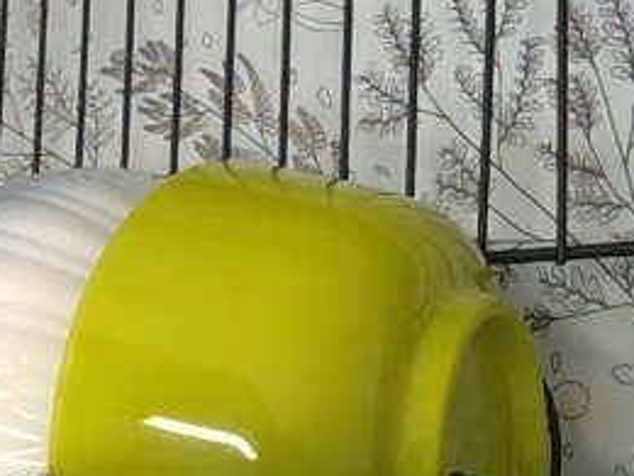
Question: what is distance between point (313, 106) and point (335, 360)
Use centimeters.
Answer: About 15.2 cm apart.

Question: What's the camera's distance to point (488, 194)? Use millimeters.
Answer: 242 mm.

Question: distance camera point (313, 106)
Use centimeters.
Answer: 27.2 cm, roughly.

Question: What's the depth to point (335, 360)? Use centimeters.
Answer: About 13.0 cm from the camera.

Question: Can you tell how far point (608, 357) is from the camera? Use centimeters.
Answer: Its depth is about 22.0 cm.

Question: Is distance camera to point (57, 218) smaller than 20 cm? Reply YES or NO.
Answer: YES

